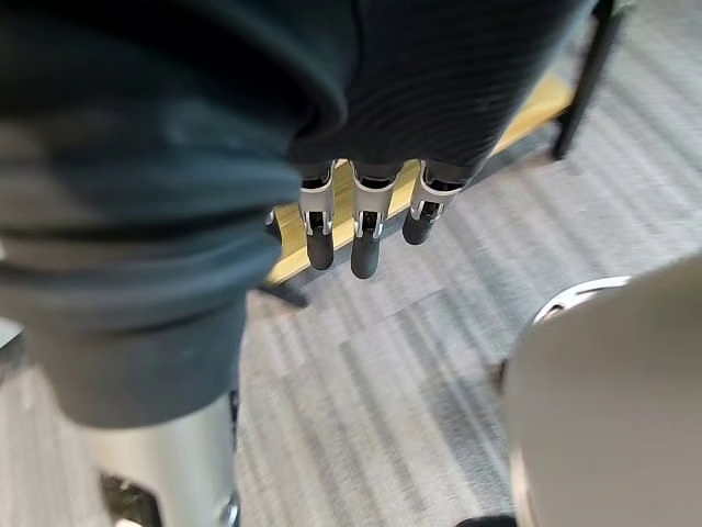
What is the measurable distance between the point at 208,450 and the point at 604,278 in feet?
1.952

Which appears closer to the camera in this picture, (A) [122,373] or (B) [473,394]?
(A) [122,373]

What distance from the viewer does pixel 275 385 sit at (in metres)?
0.632

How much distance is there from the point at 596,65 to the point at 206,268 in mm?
575

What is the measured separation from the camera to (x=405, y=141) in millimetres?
70

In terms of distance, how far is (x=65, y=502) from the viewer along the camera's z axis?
0.737 m

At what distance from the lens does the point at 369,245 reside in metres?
0.167

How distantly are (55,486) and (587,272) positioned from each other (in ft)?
3.905

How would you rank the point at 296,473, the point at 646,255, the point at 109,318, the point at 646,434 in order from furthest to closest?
1. the point at 296,473
2. the point at 646,255
3. the point at 646,434
4. the point at 109,318

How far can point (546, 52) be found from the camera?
51 mm

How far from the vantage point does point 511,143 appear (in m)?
0.571

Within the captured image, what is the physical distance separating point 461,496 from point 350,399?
0.219 m

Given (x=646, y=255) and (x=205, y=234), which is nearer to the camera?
(x=205, y=234)

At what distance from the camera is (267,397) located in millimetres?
633

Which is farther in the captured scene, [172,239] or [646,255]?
[646,255]

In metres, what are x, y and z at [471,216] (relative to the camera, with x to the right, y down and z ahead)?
(0.227, -0.104, 0.575)

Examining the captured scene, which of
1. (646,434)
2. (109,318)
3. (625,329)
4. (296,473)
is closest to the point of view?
(109,318)

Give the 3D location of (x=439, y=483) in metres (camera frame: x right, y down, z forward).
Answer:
(0.152, 0.321, 0.507)

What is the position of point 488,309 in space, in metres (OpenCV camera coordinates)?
(0.240, 0.054, 0.534)

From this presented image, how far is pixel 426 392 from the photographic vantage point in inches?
21.28

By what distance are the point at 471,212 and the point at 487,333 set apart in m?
0.209

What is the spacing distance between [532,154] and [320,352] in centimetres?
50.9

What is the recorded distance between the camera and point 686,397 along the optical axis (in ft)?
0.462
